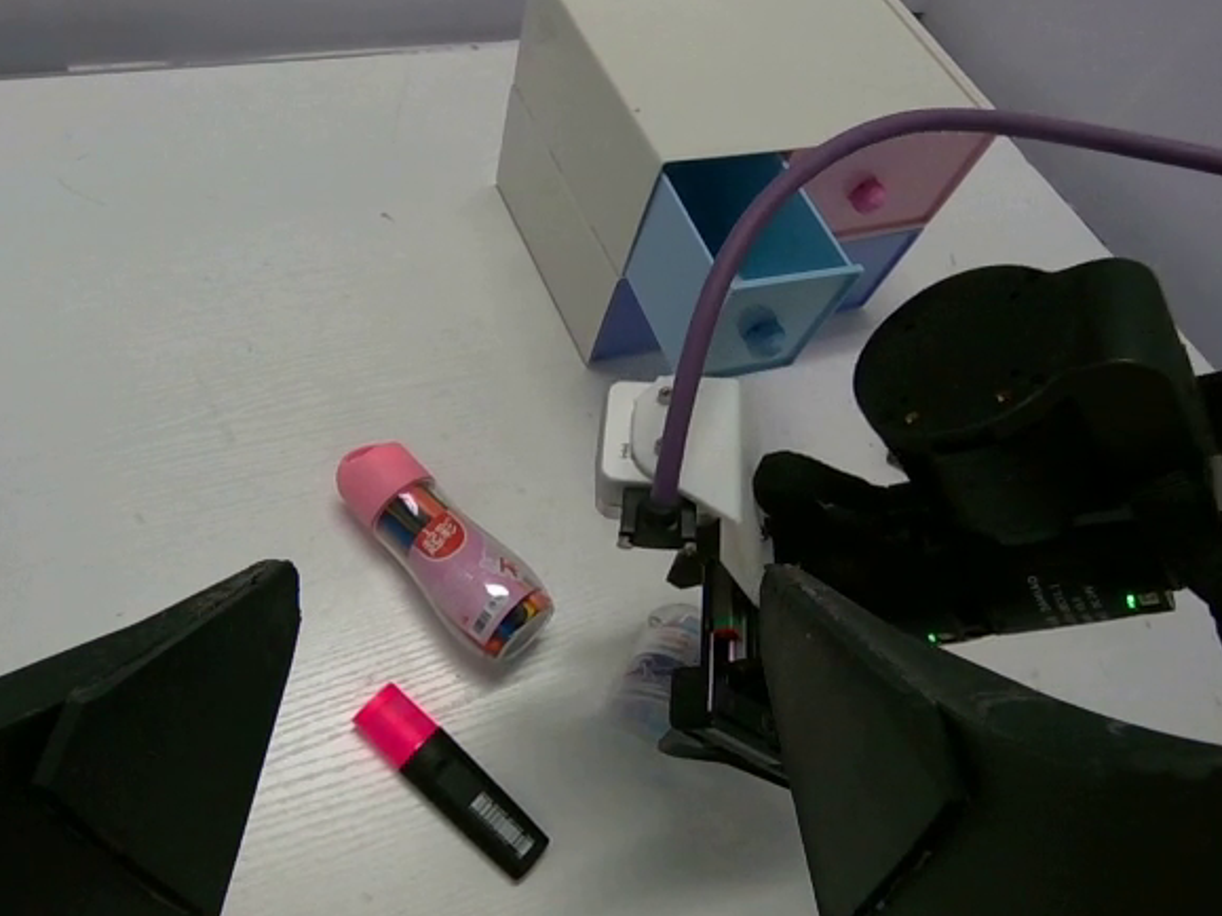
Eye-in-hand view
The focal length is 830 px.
(1) What distance is there between the pink-ended black marker near 404,733 and the blue drawer near 796,279 in centimeters?
Solution: 27.5 cm
(2) narrower than 1 cm, the pink-ended black marker?
Solution: No
(3) How long is the pink-ended black marker, measured along its longest visible side in centimeters?
Solution: 10.4 cm
